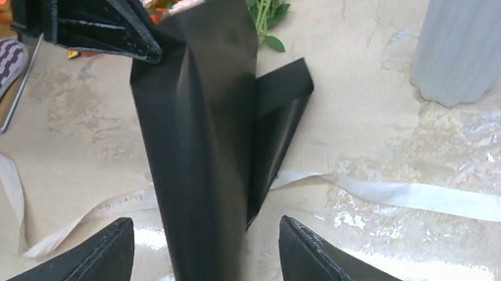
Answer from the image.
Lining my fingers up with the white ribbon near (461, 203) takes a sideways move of 24 cm to the right.
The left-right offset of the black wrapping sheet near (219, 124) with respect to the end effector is 1 cm to the right.
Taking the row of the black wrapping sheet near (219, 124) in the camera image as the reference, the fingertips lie below it.
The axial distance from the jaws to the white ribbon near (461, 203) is 14 cm.
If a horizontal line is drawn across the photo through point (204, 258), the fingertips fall above it.
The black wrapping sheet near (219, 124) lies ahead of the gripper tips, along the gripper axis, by 16 cm.
